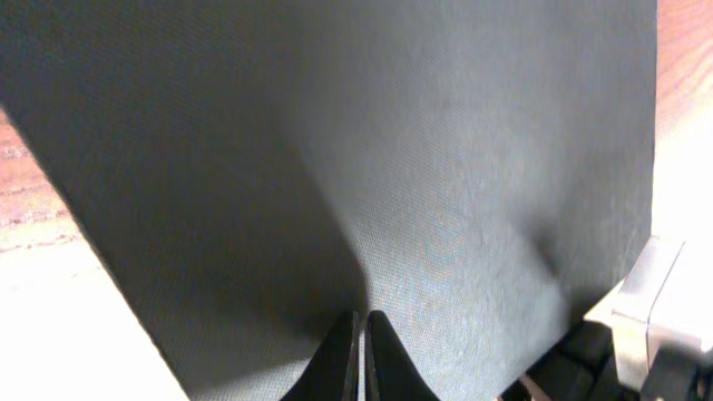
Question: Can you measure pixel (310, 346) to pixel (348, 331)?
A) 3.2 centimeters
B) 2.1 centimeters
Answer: A

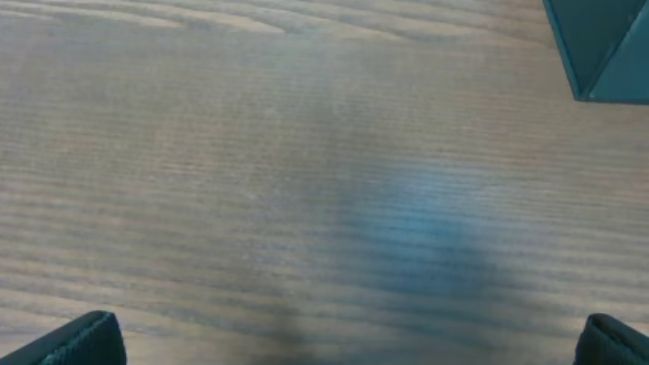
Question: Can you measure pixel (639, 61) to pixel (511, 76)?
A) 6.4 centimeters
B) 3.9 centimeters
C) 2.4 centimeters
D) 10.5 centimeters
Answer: A

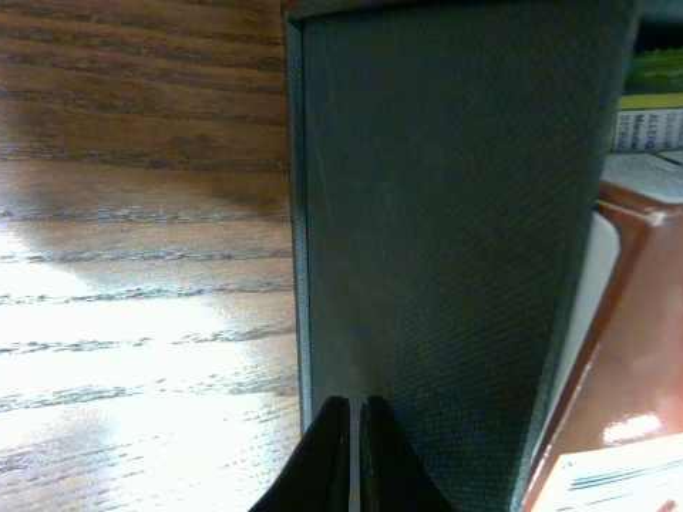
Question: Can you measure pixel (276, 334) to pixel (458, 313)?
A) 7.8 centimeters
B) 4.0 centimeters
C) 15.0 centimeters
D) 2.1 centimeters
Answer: A

